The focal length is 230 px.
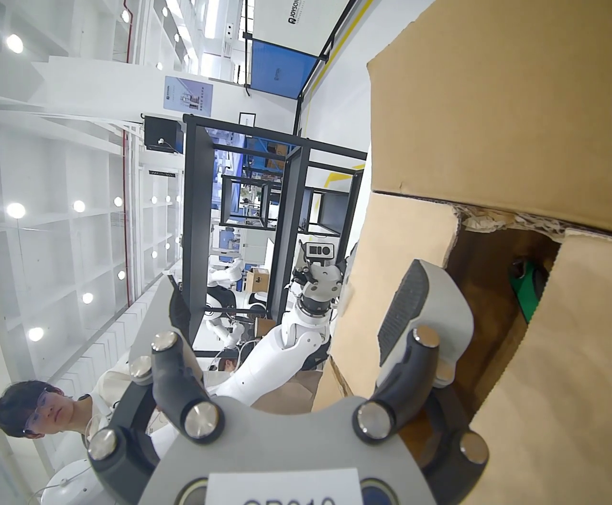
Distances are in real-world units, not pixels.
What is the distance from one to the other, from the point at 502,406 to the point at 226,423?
0.456 feet

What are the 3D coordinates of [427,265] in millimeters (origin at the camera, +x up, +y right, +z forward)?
(-4, 51, 89)

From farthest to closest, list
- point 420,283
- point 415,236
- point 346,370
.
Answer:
point 346,370 > point 415,236 > point 420,283

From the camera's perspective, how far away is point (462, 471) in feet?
0.188

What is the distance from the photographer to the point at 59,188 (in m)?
3.172

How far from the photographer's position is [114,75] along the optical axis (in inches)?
99.23

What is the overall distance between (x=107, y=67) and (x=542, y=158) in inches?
157.08

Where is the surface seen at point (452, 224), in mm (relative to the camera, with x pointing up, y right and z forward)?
(21, 105, 152)

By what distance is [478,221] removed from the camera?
0.464 ft

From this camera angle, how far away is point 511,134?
102 mm

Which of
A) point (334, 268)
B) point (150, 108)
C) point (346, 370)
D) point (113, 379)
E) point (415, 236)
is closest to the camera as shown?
point (415, 236)

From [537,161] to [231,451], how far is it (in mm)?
156

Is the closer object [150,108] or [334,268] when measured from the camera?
[334,268]

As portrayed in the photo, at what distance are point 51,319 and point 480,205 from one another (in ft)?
16.135

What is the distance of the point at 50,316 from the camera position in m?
3.176

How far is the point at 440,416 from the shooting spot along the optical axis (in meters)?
0.072

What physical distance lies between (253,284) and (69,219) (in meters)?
3.608

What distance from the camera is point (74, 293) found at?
3606 mm

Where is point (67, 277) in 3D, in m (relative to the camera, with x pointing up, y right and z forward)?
(-0.345, -3.599, 3.471)

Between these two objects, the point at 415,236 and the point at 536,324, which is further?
the point at 415,236

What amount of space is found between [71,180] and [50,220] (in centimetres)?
71.3

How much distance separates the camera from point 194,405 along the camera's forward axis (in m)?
0.063

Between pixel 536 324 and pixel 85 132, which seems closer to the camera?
pixel 536 324
